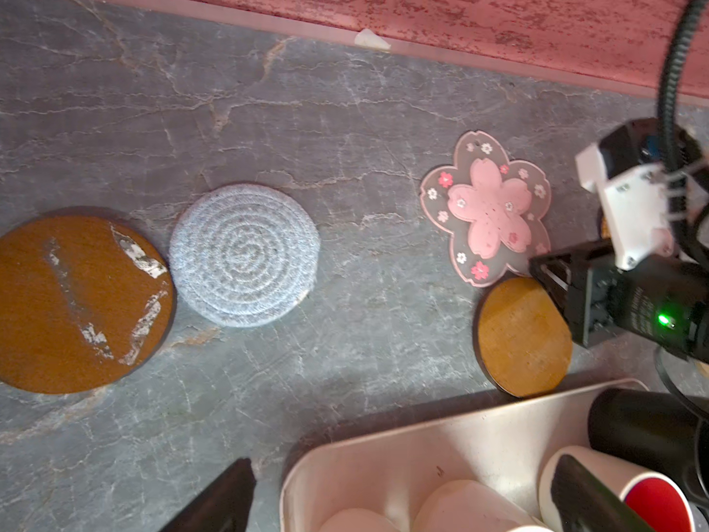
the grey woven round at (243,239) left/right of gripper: Left
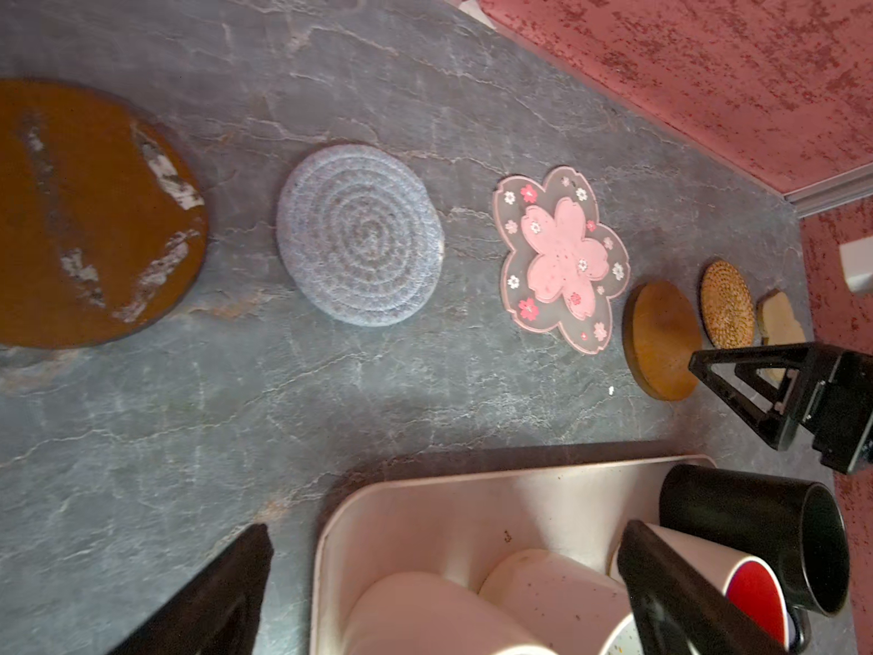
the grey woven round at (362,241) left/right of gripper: Left
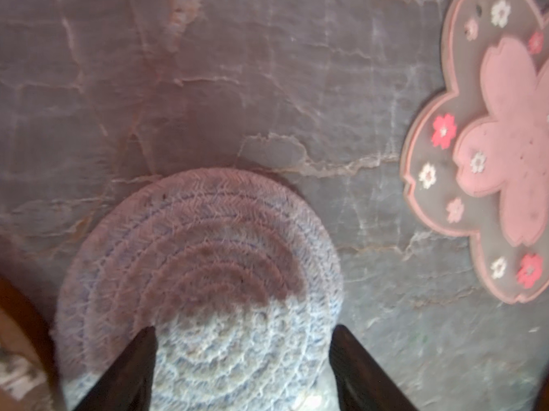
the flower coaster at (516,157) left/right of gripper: Right
